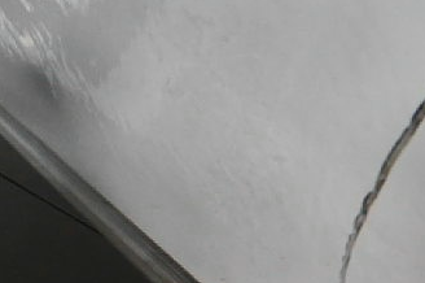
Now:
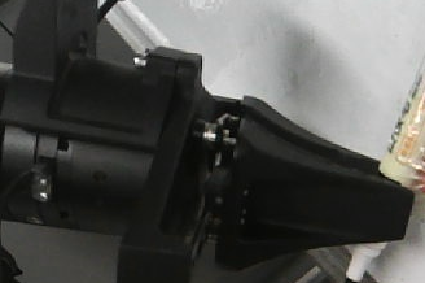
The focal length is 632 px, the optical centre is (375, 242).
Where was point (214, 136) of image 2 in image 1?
moved
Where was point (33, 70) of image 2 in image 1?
moved
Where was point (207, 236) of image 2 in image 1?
moved
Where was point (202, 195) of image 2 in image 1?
moved
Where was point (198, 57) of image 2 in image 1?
moved
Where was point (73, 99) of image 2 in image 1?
moved
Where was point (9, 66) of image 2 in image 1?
moved
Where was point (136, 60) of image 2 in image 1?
moved
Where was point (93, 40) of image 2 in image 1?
moved
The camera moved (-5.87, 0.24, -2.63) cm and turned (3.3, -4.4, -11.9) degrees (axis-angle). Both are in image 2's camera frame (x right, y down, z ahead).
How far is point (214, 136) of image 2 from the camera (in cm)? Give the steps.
Match in image 1: it moved, so can't triangulate
Depth ≈ 22.1 cm
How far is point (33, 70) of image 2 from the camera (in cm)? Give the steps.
Match in image 1: it moved, so can't triangulate
Depth ≈ 20.5 cm
